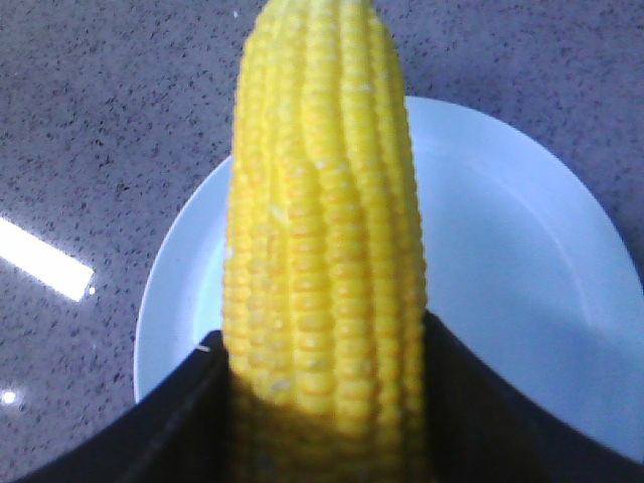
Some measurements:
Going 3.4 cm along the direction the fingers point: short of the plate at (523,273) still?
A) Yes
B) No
A

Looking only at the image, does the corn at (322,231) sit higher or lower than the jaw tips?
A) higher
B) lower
A

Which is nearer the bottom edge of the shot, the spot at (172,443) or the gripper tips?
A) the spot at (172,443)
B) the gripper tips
A

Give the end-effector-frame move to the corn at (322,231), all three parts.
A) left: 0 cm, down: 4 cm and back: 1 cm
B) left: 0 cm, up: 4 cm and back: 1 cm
B

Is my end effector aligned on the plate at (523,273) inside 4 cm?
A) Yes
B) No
B

